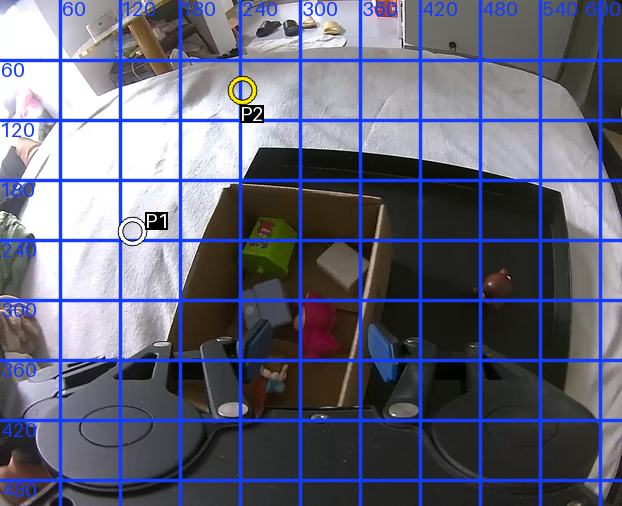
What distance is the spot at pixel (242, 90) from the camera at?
About 0.527m.
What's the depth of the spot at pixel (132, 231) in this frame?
Looks like 0.401m.
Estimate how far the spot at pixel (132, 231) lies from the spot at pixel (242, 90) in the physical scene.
Approximately 0.366m.
